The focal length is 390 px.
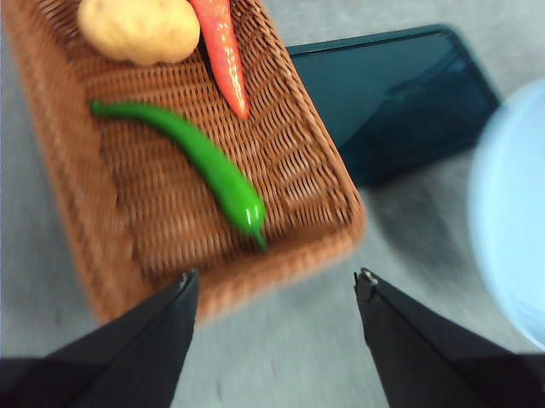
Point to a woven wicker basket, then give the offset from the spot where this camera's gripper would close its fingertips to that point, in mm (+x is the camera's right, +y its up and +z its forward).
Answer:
[298, 161], offset (16, 62, 186)

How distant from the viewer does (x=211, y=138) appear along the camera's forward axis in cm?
33.4

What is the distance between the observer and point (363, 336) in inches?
12.73

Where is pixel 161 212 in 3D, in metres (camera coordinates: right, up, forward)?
(-0.091, -0.006, 0.298)

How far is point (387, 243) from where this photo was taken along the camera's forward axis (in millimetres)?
357

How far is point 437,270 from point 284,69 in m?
0.23

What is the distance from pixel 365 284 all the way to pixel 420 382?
0.120ft

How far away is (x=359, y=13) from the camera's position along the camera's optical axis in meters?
0.46

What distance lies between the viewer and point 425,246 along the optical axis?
14.43 inches

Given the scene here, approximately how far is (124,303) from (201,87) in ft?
0.68

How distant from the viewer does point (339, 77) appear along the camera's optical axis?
410 millimetres

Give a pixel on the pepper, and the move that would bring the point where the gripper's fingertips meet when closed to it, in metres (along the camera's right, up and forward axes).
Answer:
(204, 161), offset (-0.057, 0.060, 0.164)

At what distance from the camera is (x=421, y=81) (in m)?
0.44

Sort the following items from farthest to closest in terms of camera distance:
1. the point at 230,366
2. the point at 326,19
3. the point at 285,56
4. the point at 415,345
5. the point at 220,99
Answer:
the point at 326,19 > the point at 220,99 > the point at 285,56 > the point at 230,366 > the point at 415,345

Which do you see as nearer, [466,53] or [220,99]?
[220,99]

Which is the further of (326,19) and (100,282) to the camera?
(326,19)

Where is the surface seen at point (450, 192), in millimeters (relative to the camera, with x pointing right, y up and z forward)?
(175, 12, 396)

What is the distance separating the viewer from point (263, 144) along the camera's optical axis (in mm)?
341

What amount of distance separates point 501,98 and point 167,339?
504 mm
